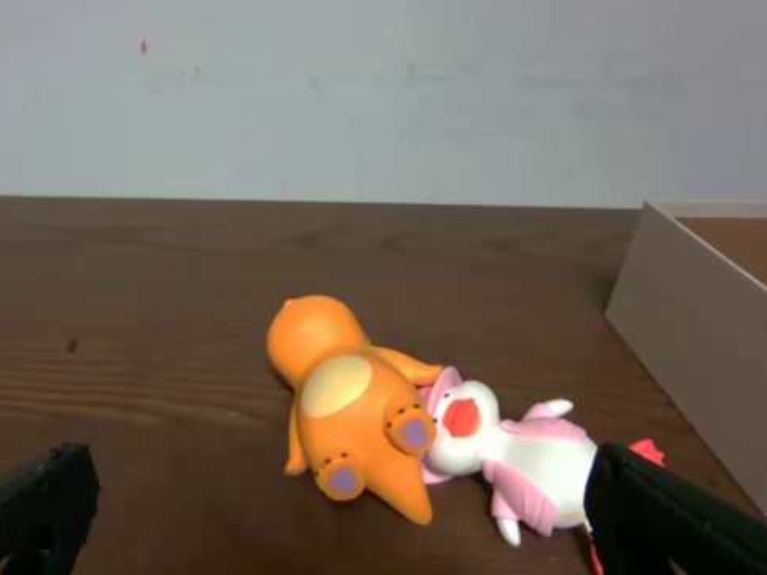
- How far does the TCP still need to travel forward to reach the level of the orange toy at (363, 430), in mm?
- 119 mm
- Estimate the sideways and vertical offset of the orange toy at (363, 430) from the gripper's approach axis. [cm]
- 1.4 cm to the right, then 9.6 cm down
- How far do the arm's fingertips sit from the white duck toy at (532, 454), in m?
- 0.196 m
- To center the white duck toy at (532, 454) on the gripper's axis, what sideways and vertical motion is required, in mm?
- 99 mm to the right, then 115 mm down
